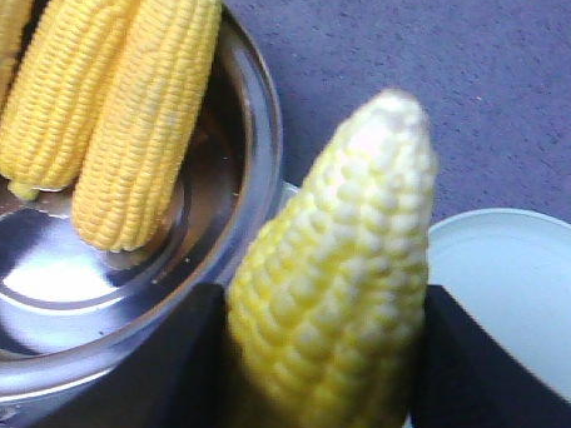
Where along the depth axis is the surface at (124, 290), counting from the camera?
approximately 37.3 cm
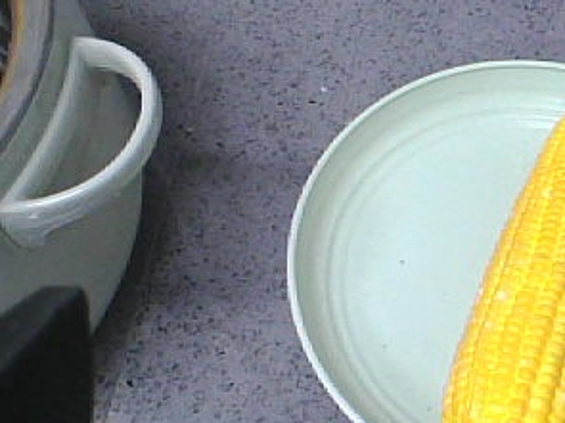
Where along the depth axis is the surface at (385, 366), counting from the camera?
approximately 37.5 cm
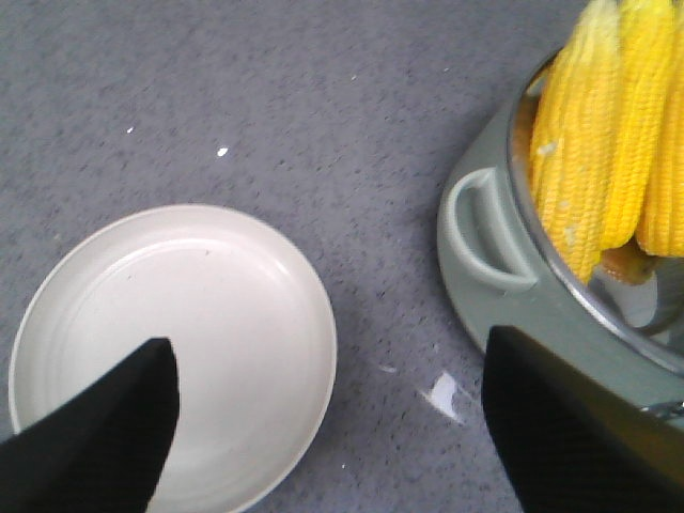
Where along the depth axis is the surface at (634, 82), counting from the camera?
approximately 32.0 cm
